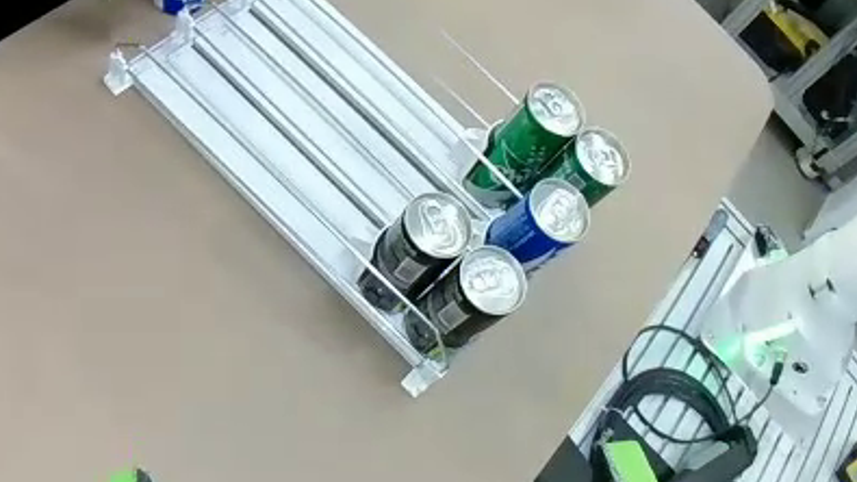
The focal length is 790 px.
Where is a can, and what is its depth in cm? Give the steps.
Location: (432, 233)
Endpoints: (388, 226), (437, 275)
Size in pixels = √((437 − 388)² + (275 − 226)²) = 69 px
Real size ≈ 4.9 cm
Depth = focal length × real size ÷ size in pixels = 790 × 4.9 ÷ 69 = 56.1 cm
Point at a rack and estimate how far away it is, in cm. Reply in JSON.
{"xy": [272, 85], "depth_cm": 70.3}
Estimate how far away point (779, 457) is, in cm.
86.3
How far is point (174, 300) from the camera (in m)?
0.603
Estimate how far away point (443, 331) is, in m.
0.573
